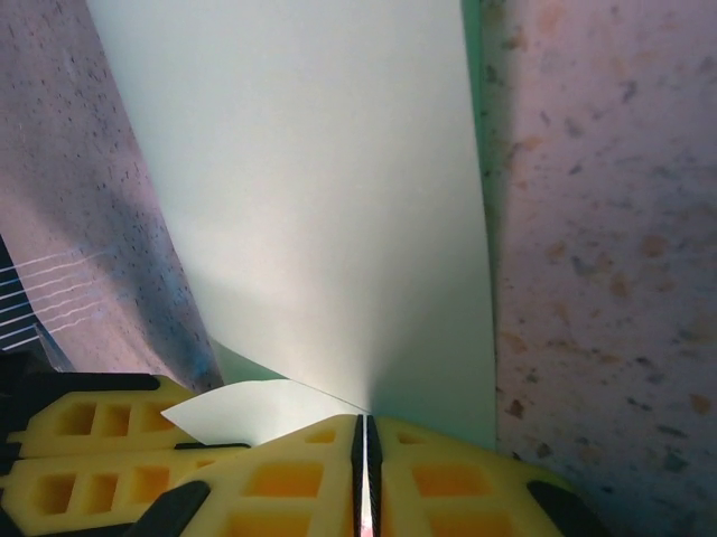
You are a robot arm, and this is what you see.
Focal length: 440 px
**Question:** Estimate how far from the lens the spot at (199, 184) is. Measure in centimeters.
**Answer:** 11 centimeters

**Question:** Which one's further back, the spot at (216, 482) or the spot at (198, 103)?
**Answer:** the spot at (198, 103)

**Question:** What's the range from the camera to the spot at (137, 178)? Measure in centimeters.
**Answer:** 14 centimeters

**Question:** From the camera's point of view, is the spot at (211, 72) or the spot at (167, 283) farther away?
**Answer:** the spot at (167, 283)

**Question:** Camera-to-spot at (297, 87) range? Measure in centimeters.
**Answer:** 7 centimeters

